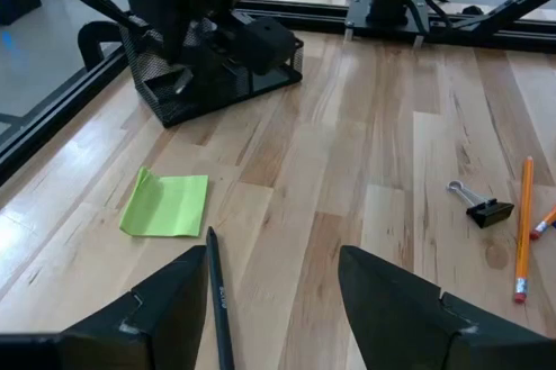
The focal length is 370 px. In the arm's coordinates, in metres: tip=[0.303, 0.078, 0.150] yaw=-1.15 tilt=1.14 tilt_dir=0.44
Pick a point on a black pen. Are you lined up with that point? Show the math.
Black pen: at (217, 310)
Spot straight below the gripper: below the image
Offset right in the image ≈ -0.040 m
Offset up in the image ≈ 0.073 m
Image right, in the arm's axes = (cos(yaw), sin(yaw)) = (cos(-1.15), sin(-1.15)) = (0.408, -0.913)
Image up, in the arm's axes = (-sin(yaw), cos(yaw)) = (0.913, 0.408)
Move = offset right × image right + offset up × image up = -0.040 × (0.408, -0.913) + 0.073 × (0.913, 0.408) = (0.050, 0.066) m
Goal = tip + move = (0.303, 0.078) + (0.050, 0.066) = (0.353, 0.144) m
Distance to move = √(0.050² + 0.066²) = 0.083 m
Lined up (within 0.02 m)? 0.083 ≥ 0.02, so no
